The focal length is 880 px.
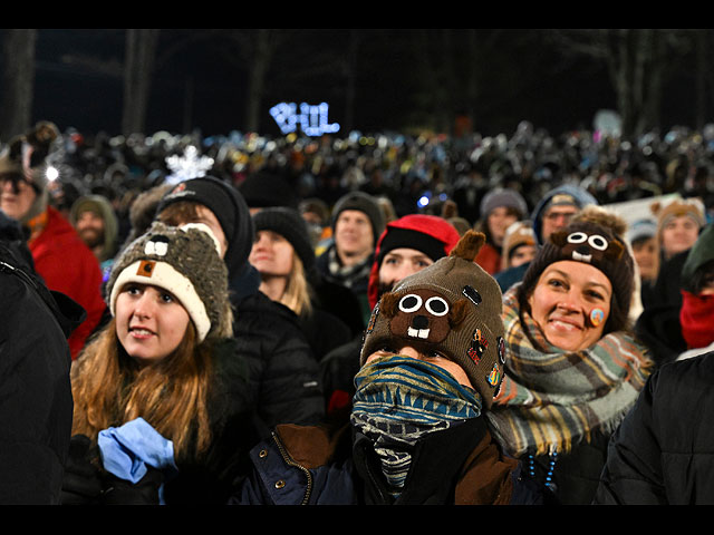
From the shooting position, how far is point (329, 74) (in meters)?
37.6

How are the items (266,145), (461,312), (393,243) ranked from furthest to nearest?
(266,145), (393,243), (461,312)

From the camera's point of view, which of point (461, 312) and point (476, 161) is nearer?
point (461, 312)

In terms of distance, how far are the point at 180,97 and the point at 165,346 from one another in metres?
35.6

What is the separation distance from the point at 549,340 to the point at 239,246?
1.41m

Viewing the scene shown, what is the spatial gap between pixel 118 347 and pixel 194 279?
1.10 ft

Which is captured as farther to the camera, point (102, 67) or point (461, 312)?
point (102, 67)

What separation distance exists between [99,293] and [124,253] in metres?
1.65

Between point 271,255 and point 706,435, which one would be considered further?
point 271,255

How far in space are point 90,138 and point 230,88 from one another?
811 inches

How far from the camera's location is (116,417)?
2.77 metres

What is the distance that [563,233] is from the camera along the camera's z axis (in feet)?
10.5

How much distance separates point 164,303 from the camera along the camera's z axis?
290 cm

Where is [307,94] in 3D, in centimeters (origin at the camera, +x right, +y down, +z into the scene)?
(-210, -733, 3712)

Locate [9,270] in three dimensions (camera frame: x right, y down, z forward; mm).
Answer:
(-626, 5, 1583)

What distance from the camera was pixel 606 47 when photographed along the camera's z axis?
95.4ft

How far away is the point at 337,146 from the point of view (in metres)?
18.6

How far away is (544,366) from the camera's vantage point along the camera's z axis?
2879 millimetres

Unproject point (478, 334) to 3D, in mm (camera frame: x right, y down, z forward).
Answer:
(319, 178, 2312)

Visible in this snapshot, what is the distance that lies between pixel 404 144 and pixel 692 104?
77.9 feet

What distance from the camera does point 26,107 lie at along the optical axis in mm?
18688

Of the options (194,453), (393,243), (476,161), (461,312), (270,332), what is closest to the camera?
(461,312)

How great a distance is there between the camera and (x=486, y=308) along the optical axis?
7.99 feet
